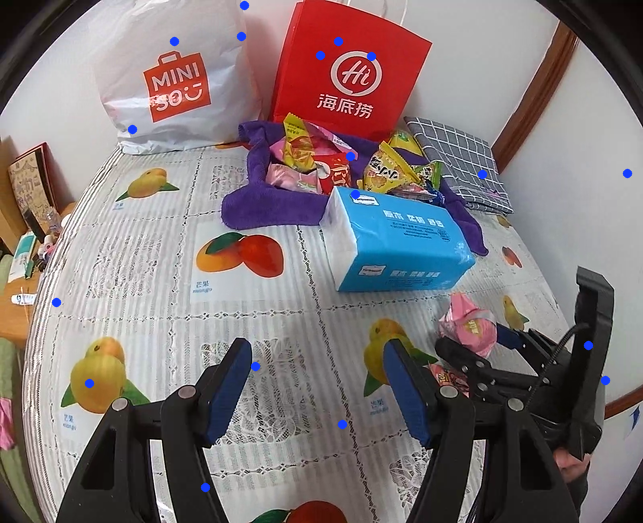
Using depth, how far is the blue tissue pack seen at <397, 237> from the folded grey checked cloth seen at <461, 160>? 47.0 cm
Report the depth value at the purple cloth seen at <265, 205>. 23.5 cm
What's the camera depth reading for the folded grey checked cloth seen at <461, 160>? 47.7 cm
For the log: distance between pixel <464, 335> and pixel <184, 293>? 23.3 cm
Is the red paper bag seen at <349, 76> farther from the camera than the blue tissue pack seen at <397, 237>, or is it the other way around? the red paper bag
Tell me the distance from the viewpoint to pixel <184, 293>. 18.5 cm
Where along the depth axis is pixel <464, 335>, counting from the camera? 17.2 cm
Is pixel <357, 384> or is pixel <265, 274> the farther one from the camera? pixel <265, 274>
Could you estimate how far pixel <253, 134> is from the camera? 32.3 cm
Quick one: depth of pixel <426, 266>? 22.1 cm
